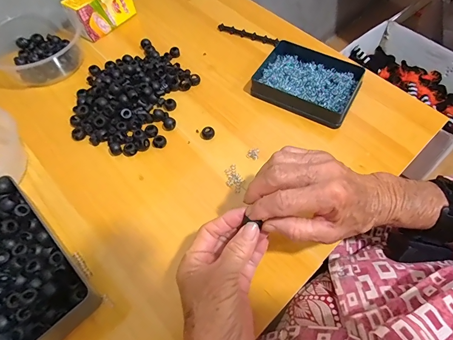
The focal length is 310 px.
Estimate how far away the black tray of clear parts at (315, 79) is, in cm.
48.2
